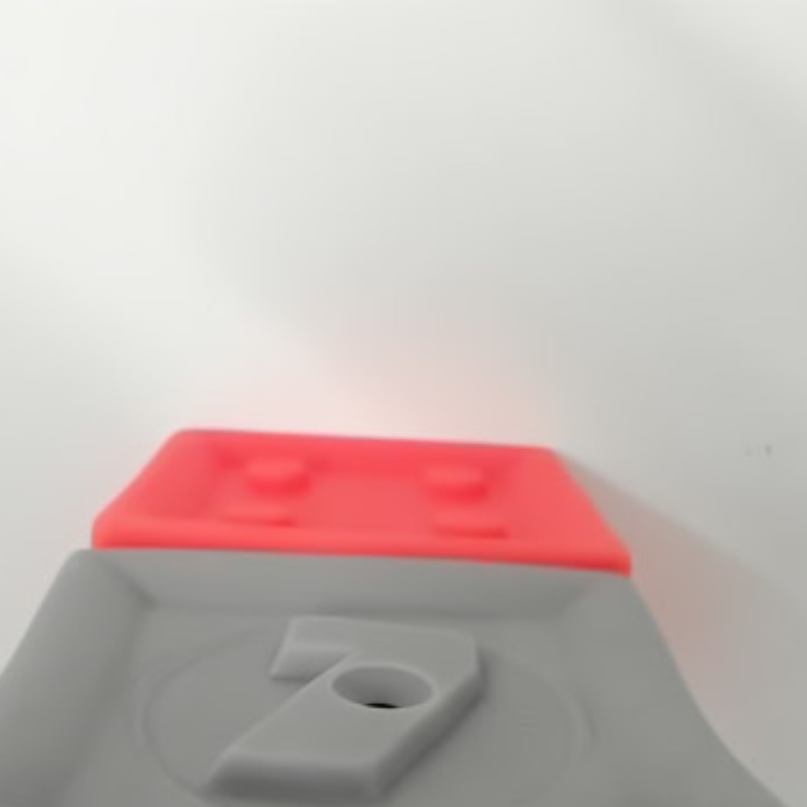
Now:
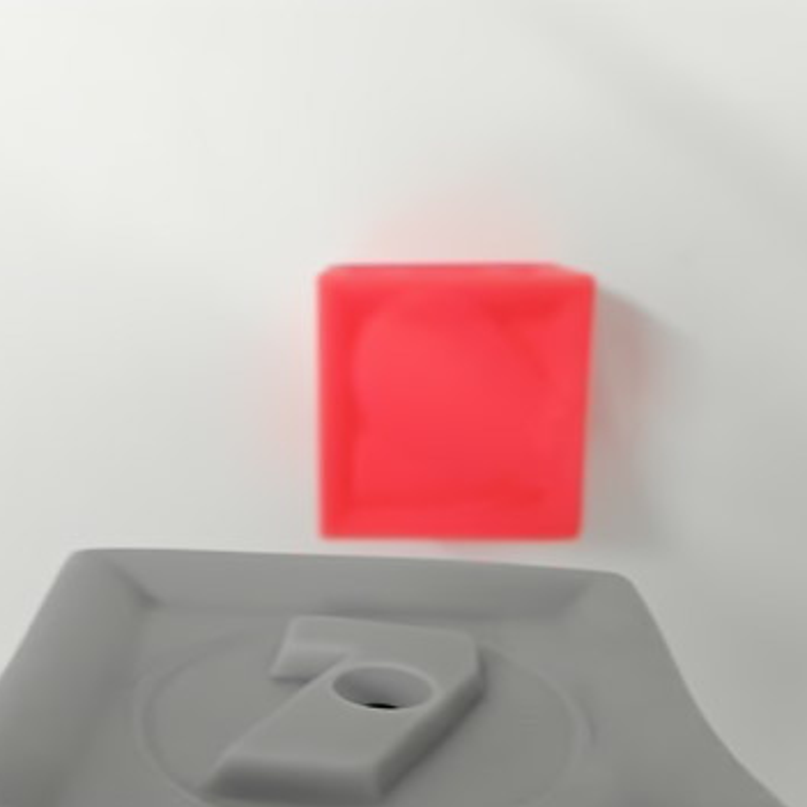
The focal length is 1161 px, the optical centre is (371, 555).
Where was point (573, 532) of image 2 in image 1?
out of view
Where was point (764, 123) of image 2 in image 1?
out of view
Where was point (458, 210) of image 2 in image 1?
[398, 348]
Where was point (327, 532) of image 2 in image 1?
out of view
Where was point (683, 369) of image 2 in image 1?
[761, 622]
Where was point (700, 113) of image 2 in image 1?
out of view
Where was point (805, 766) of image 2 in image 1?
out of view
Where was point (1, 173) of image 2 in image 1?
out of view
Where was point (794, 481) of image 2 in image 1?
out of view
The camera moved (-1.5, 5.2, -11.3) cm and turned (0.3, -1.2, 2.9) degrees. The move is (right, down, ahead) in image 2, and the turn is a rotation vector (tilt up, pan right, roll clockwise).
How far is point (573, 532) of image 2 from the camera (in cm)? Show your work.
In image 1: out of view, so can't triangulate
Estimated depth ≈ 24.2 cm
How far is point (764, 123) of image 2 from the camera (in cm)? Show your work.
In image 1: out of view, so can't triangulate
Estimated depth ≈ 26.5 cm
